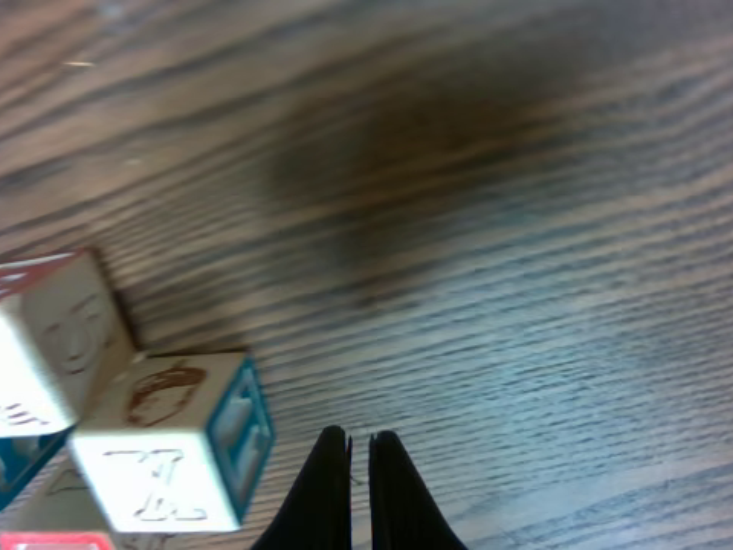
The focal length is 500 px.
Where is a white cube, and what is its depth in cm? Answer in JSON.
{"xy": [171, 442], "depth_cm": 10.1}
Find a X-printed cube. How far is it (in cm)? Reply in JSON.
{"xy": [60, 521], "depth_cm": 11.9}
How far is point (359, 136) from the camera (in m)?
0.101
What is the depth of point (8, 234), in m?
0.120
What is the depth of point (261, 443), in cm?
12.7
